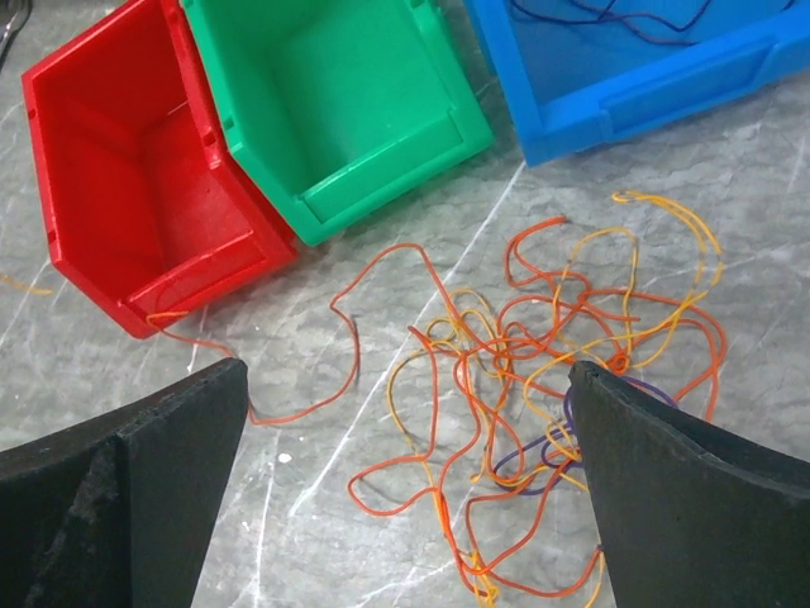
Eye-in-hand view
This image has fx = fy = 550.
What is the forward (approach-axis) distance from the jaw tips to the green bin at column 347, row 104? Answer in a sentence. Ignoring sideways offset, the green bin at column 347, row 104 is ahead of the fingertips along the gripper's pointing direction by 244 mm.
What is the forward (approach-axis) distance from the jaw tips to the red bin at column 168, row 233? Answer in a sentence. Ignoring sideways offset, the red bin at column 168, row 233 is ahead of the fingertips along the gripper's pointing direction by 200 mm.
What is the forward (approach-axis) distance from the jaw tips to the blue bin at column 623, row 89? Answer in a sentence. Ignoring sideways offset, the blue bin at column 623, row 89 is ahead of the fingertips along the gripper's pointing direction by 148 mm.
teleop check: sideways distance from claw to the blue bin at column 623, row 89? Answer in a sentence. The left/right displacement of the blue bin at column 623, row 89 relative to the tool tip is 93 mm right.
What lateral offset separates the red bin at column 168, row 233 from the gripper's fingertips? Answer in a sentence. I need to move sideways to line up with the red bin at column 168, row 233, and the move is 175 mm left.
